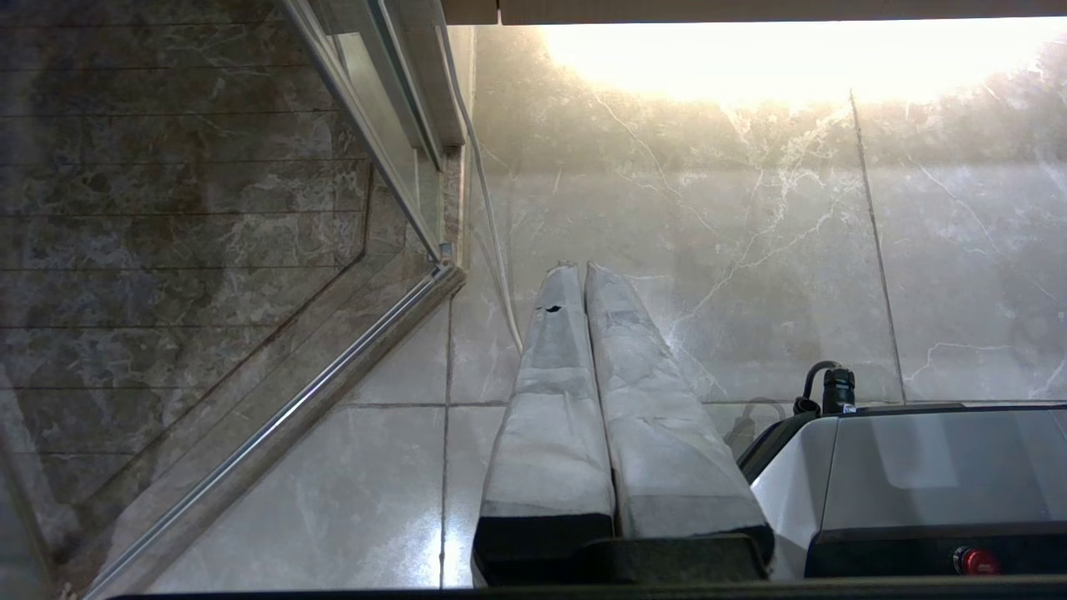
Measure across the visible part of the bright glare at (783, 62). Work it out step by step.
Real size ≈ 70.1 cm
Opposite edges: (566, 66), (1035, 59)
Size in pixels = sqrt((1035 - 566)^2 + (66 - 59)^2) = 469 px
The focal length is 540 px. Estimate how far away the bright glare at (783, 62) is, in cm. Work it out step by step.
Depth = focal length * real size / size in pixels = 540 * 70.1 / 469 = 80.7 cm
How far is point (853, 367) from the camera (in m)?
0.687
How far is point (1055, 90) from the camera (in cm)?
78.2
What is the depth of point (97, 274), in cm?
69.8
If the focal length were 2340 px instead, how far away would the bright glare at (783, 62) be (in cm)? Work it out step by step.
Depth = focal length * real size / size in pixels = 2340 * 70.1 / 469 = 349.8 cm
